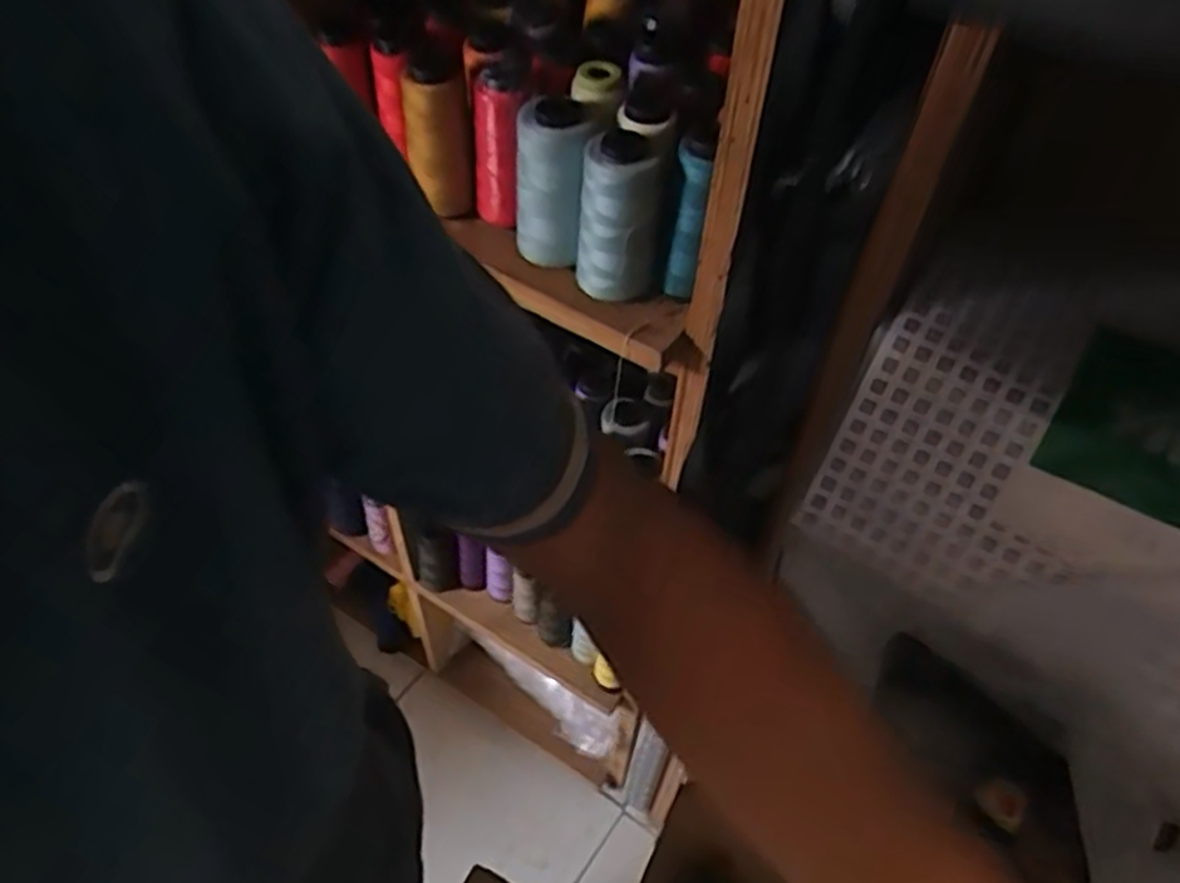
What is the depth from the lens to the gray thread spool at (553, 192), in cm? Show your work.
Opposite edges: (559, 96), (554, 268)
Physical size across the line of sight ≈ 11.5 cm
Size in the image = √((559 - 554)² + (268 - 96)²) = 172 px
Focal length ≈ 860 px
Depth = focal length × physical size / size in the image = 860 × 11.5 / 172 = 57.5 cm
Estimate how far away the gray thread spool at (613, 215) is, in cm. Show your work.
Opposite edges: (625, 129), (613, 302)
Physical size across the line of sight ≈ 11.3 cm
Size in the image = √((625 - 613)² + (302 - 129)²) = 173 px
Depth = focal length × physical size / size in the image = 860 × 11.3 / 173 = 56.2 cm
